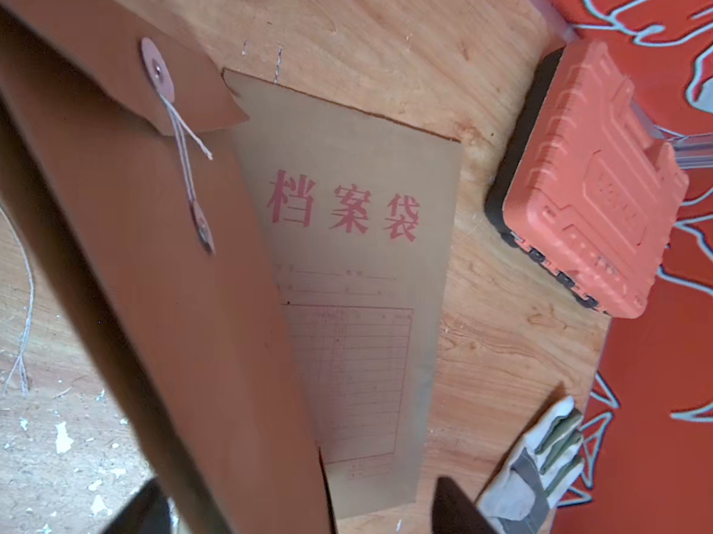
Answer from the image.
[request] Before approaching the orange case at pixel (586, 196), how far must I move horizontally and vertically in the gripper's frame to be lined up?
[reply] Right 28.8 centimeters; down 3.4 centimeters.
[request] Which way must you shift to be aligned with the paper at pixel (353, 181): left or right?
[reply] Right.
